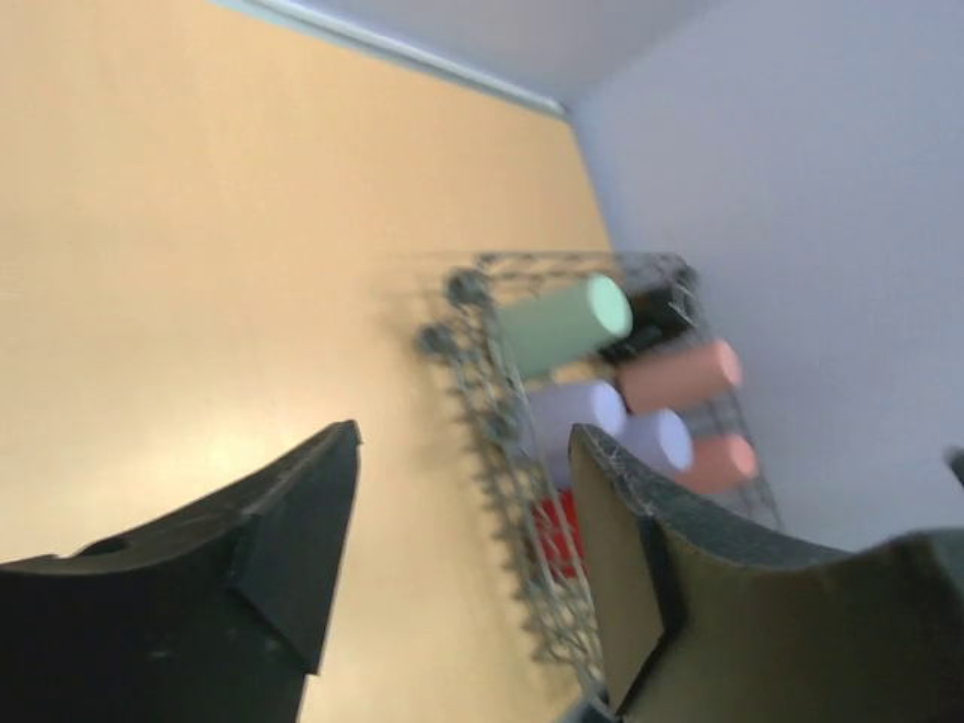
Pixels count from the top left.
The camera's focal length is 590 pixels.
Is the fingertip distance to the rack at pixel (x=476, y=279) shorter than 30 cm?
Answer:
no
